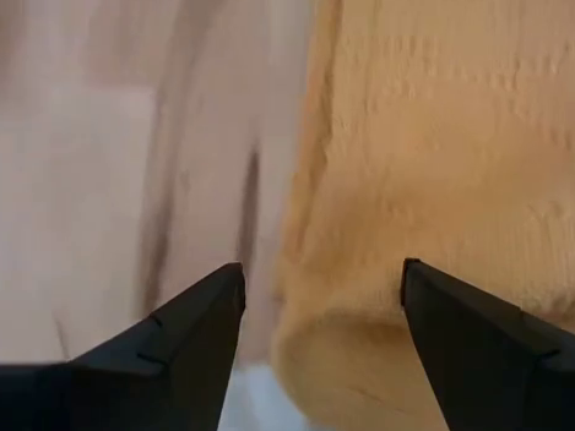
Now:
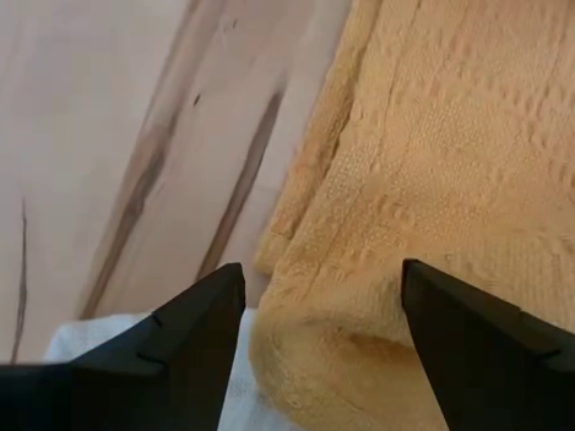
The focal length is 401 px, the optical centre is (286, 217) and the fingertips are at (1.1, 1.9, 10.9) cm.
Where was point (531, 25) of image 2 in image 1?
[486, 8]
